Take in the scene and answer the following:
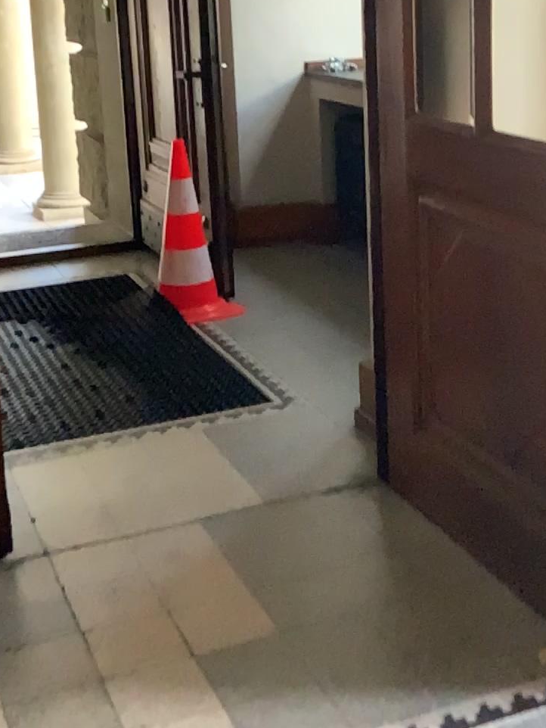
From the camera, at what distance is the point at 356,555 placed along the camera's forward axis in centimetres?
306

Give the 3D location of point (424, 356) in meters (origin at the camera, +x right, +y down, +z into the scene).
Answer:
(0.40, -0.02, 3.15)

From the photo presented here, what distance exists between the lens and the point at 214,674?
259cm

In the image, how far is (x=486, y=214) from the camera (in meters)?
2.72

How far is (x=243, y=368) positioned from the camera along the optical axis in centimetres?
445

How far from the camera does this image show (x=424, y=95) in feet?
9.78

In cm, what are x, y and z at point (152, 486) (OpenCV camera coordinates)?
(-34, 35, 352)

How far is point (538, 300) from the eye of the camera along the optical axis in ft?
8.38

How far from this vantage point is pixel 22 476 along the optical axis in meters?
3.62

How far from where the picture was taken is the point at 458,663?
258cm

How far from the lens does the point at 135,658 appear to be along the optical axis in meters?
2.68
